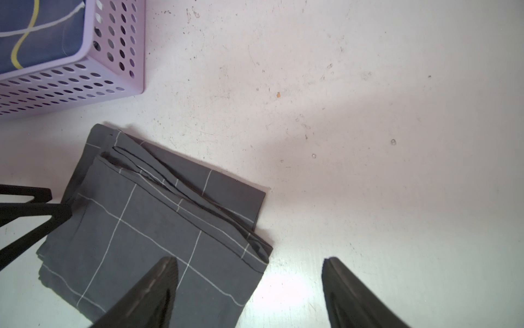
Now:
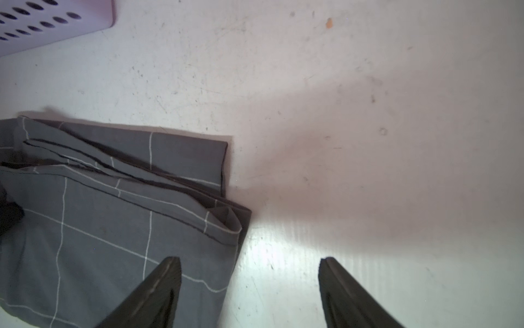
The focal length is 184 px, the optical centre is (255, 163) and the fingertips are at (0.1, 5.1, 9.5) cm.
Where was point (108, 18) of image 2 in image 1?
[140, 89]
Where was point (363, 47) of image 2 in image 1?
[298, 108]
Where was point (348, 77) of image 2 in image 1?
[291, 124]
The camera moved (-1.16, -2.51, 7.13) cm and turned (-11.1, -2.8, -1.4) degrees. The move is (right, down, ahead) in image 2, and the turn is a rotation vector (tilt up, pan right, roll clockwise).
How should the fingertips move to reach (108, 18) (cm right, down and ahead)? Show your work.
Same point in image 1: (140, 89)
Lens distortion: small
Without the rotation = (140, 89) rotated by (11.1, 2.8, 1.4) degrees = (143, 44)
Shift in x = 143 - 108 = 35 px
Pixels from centre = 143 - 255 = -112 px
Depth = (focal length * move right - pixels from centre * move ahead) / shift = (184 * (-1.16) - (-112) * 7.13) / 35 = (-213.44 - (-798.56)) / 35 = 585.12 / 35 = 16.7 cm
Right of the camera ≈ -13.3 cm
Down from the camera ≈ -12.3 cm
From the fingertips = (right, down, depth) - fingertips = (-13.3, -12.3, 16.7) - (0.1, 5.1, 9.5) = (-13.4, -17.4, 7.2) cm
Between the fingers? no
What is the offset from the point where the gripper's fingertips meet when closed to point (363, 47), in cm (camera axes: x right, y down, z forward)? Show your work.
Same point in image 1: (298, 108)
Lens distortion: small
Without the rotation = (298, 108) rotated by (11.1, 2.8, 1.4) degrees = (314, 66)
Shift in x = 314 - 363 = -49 px
Pixels from centre = 314 - 255 = 59 px
Depth = (focal length * move right - pixels from centre * move ahead) / shift = (184 * (-1.16) - 59 * 7.13) / (-49) = (-213.44 - 420.67) / (-49) = -634.11 / (-49) = 12.9 cm
Right of the camera ≈ 7.7 cm
Down from the camera ≈ -7.7 cm
From the fingertips = (right, down, depth) - fingertips = (7.7, -7.7, 12.9) - (0.1, 5.1, 9.5) = (7.6, -12.8, 3.4) cm
Between the fingers? no
